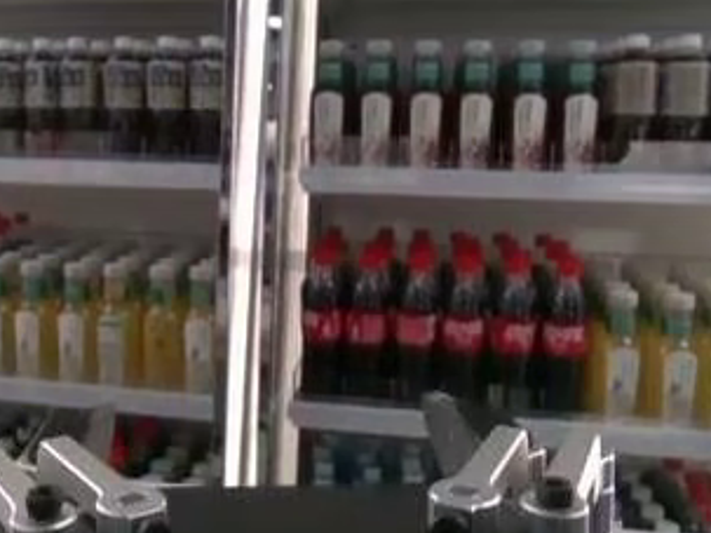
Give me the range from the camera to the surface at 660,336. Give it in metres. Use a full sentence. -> The surface at 660,336 is at a depth of 1.15 m.
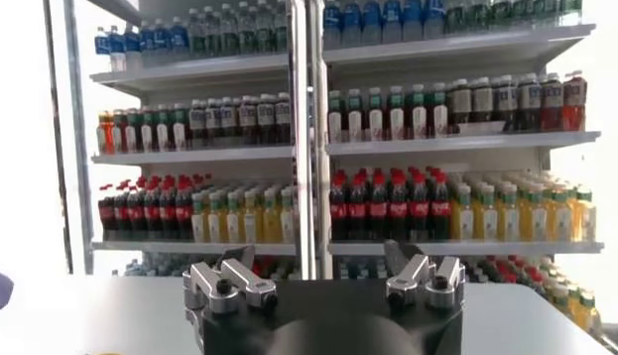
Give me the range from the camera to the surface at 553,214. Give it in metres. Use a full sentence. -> The surface at 553,214 is at a depth of 1.04 m.
